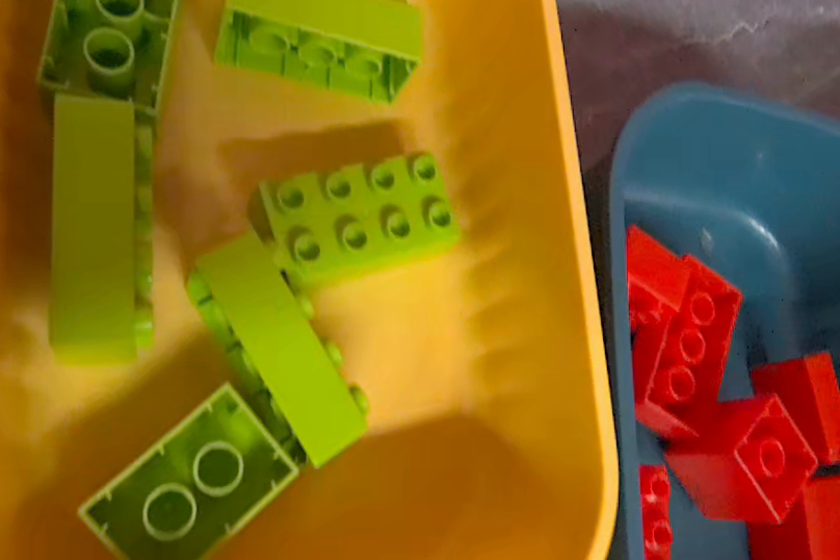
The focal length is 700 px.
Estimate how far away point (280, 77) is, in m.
0.246
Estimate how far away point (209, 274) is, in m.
0.193
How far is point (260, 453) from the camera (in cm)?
20.0
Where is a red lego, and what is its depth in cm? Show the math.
Position in the image: (744, 464)
Edges: (693, 498), (797, 431)
Size in pixels = sqrt((797 - 693)^2 + (498 - 431)^2) = 124 px
Physical size: about 4.7 cm
Distance = focal length * physical size / size in pixels = 700 * 4.7 / 124 = 26.5 cm
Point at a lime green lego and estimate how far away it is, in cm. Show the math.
Position in the image: (329, 34)
Edges: (224, 4), (421, 53)
Size in pixels = sqrt((421 - 224)^2 + (53 - 4)^2) = 203 px
Physical size: about 6.3 cm
Distance = focal length * physical size / size in pixels = 700 * 6.3 / 203 = 21.7 cm
